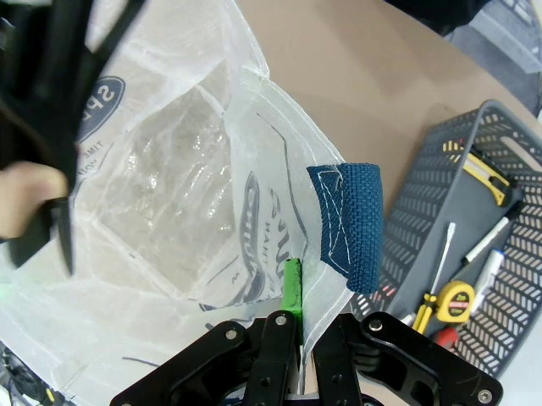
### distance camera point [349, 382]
7.2 cm.

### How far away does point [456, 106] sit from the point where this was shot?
Close to 33.6 cm.

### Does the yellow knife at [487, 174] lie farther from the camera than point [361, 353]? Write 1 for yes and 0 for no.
1

